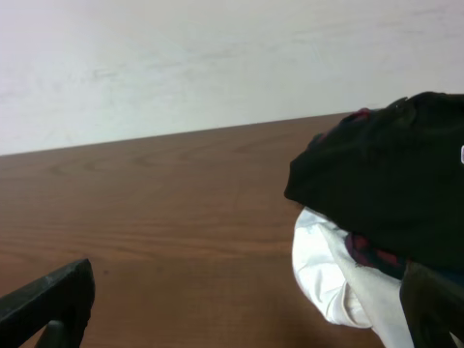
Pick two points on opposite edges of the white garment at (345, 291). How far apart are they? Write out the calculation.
True size ~ 5.2 cm
Edge pixels: (324, 316), (367, 268)
Size in the image = sqrt((367 - 324)**2 + (316 - 268)**2) = 64 px
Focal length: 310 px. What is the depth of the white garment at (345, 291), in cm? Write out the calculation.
Distance from the camera = focal length * true size / size in the image = 310 * 5.2 / 64 = 25.2 cm
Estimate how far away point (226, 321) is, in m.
0.269
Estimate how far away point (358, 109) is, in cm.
58.2
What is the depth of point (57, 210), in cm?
48.8
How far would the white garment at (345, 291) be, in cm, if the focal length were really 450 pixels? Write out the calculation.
Distance from the camera = focal length * true size / size in the image = 450 * 5.2 / 64 = 36.6 cm
